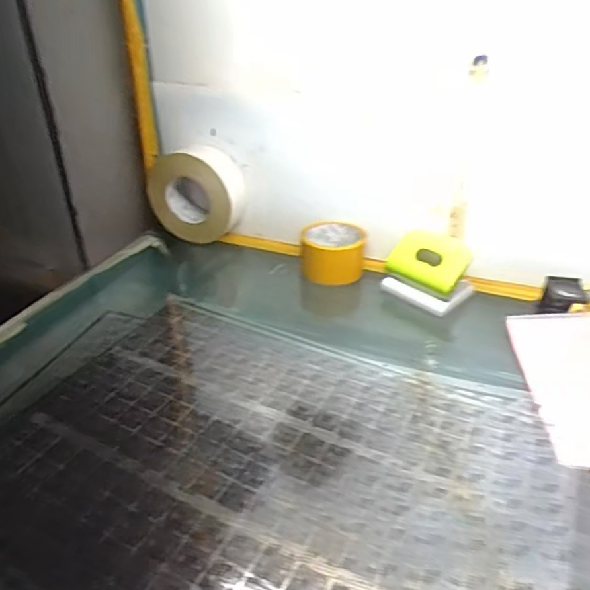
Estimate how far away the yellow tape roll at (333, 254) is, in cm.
72.6
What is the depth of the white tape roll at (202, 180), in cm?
77.8
